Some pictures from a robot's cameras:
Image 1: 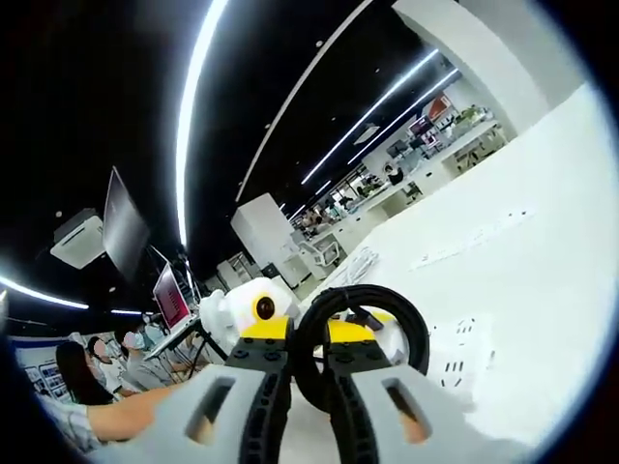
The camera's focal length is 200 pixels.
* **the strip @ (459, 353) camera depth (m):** 0.12
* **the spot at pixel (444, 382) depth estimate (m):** 0.11
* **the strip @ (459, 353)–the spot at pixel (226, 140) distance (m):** 3.25
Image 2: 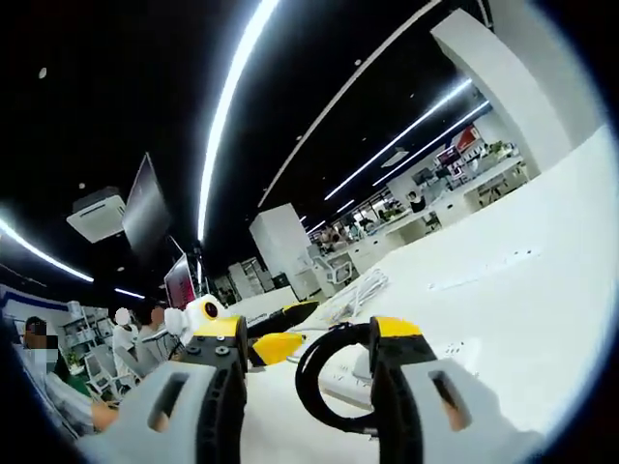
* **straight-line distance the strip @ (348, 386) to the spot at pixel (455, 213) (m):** 2.28
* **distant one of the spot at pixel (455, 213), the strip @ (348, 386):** spot at pixel (455, 213)
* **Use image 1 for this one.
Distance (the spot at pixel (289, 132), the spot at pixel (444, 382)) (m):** 4.04
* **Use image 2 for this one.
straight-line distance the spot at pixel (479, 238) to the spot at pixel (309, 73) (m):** 2.49
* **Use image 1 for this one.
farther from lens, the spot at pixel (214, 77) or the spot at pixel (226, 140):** spot at pixel (226, 140)
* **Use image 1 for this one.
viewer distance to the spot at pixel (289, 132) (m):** 3.57
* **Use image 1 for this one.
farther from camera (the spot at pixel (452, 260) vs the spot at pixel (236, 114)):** spot at pixel (236, 114)
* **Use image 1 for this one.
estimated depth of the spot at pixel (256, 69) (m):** 1.78
